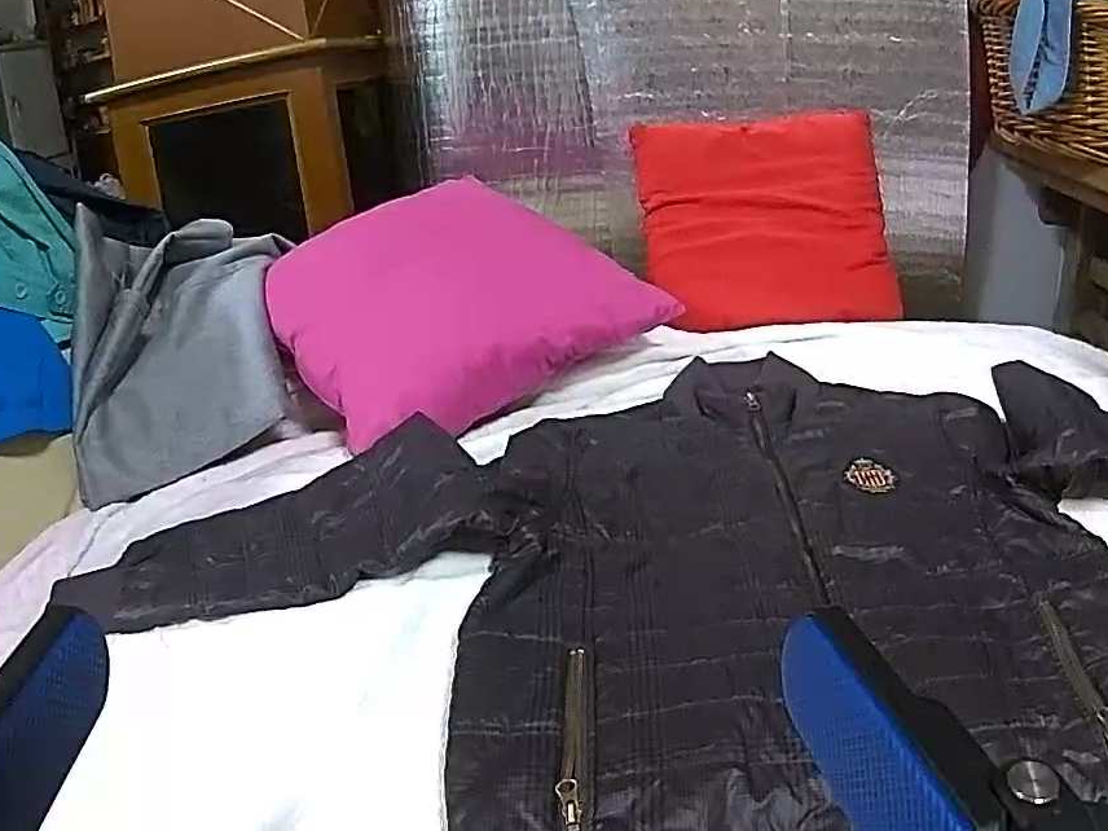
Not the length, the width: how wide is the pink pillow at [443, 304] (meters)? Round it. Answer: about 0.36 meters
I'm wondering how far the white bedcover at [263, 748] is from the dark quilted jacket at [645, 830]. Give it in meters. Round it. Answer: about 0.25 meters
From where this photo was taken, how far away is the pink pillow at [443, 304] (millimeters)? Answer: about 852 millimeters
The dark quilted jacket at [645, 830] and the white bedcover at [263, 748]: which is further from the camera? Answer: the white bedcover
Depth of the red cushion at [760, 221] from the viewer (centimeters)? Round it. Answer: about 113 centimeters
